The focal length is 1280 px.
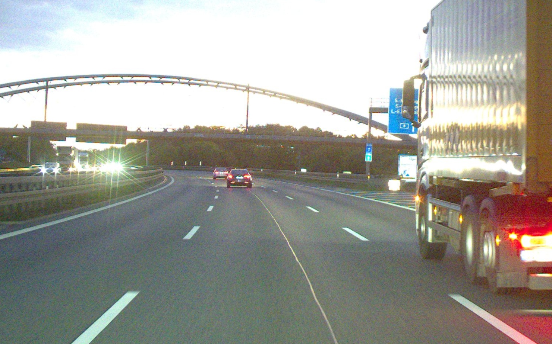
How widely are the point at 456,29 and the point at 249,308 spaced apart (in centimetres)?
686

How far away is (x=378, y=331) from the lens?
11.7m

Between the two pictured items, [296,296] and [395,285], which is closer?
[296,296]

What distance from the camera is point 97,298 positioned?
14592mm

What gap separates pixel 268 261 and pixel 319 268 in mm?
1615

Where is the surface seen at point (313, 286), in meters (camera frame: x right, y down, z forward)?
(0.47, 1.44, 16.09)

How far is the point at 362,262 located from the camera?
65.1 feet

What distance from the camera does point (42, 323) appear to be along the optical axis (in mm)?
12305

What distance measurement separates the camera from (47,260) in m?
20.1

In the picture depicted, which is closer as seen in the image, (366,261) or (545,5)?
(545,5)

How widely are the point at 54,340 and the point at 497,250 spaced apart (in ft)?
21.5

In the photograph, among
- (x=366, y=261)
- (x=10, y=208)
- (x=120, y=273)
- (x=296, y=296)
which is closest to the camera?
(x=296, y=296)

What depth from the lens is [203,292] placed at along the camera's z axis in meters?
15.4

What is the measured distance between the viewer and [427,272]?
1815 centimetres

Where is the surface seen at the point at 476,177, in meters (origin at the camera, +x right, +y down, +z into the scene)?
(2.60, 0.07, 16.54)

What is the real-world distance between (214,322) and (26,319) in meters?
1.85

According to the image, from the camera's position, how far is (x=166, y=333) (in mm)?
11582

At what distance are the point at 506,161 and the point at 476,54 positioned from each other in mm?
2564

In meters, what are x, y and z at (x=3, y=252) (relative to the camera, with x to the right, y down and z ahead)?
(-4.62, 1.36, 21.68)

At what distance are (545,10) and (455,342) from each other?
344 cm

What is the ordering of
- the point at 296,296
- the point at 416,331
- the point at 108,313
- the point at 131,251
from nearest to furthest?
1. the point at 416,331
2. the point at 108,313
3. the point at 296,296
4. the point at 131,251

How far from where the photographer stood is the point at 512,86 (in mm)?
14044

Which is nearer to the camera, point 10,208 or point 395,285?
point 395,285
